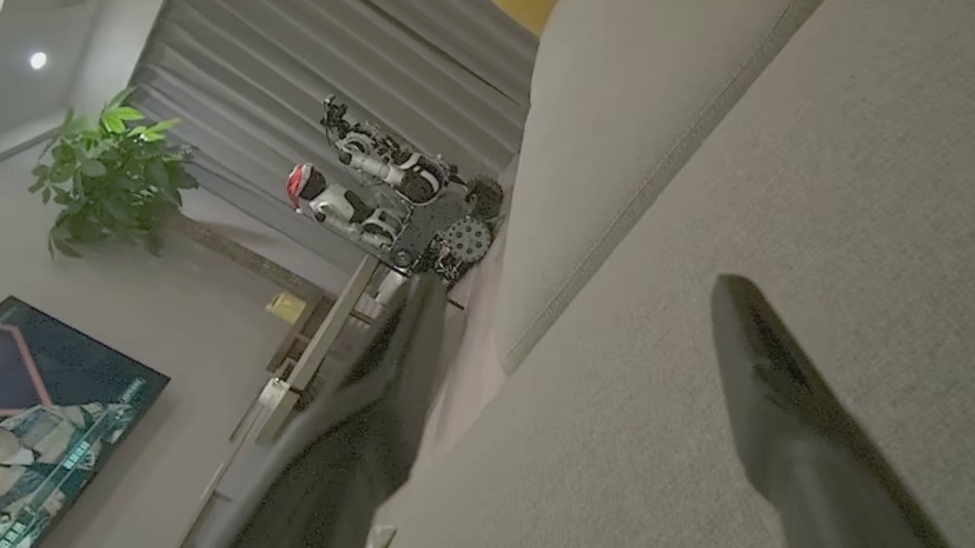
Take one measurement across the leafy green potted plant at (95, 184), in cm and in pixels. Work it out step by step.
Physical size: about 73.3 cm
Edge pixels: (43, 202), (192, 154)
Size in pixels = sqrt((192 - 43)^2 + (202 - 154)^2) = 157 px
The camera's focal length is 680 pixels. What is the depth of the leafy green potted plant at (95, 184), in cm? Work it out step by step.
Depth = focal length * physical size / size in pixels = 680 * 73.3 / 157 = 317.5 cm
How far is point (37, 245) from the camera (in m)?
3.15
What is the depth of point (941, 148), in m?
0.25
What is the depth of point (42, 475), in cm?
235.7
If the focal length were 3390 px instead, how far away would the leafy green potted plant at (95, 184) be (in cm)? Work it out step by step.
Depth = focal length * physical size / size in pixels = 3390 * 73.3 / 157 = 1582.7 cm
